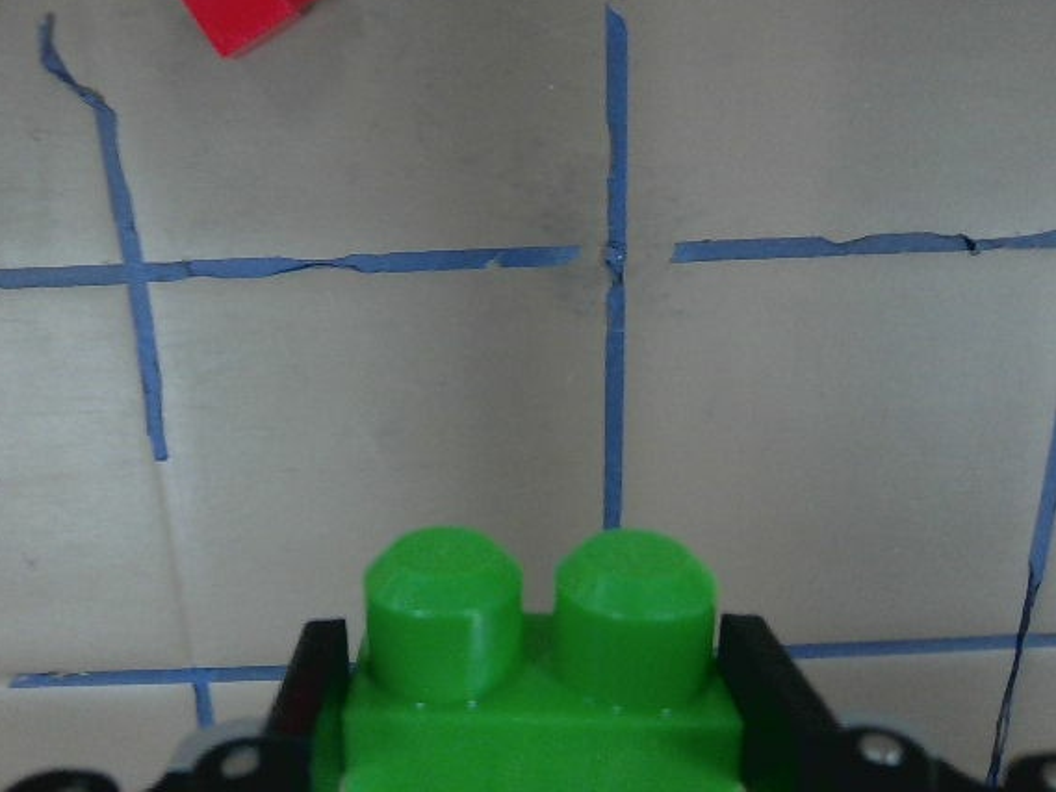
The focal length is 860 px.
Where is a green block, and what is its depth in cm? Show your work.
Location: (598, 694)
Edge pixels: (359, 660), (711, 660)
Size in pixels = 711 − 359 = 352 px
Actual size ≈ 5.9 cm
Distance from the camera = focal length × actual size / size in pixels = 860 × 5.9 / 352 = 14.4 cm
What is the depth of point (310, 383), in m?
0.459
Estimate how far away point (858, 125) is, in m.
0.425
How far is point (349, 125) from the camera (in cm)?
41.8
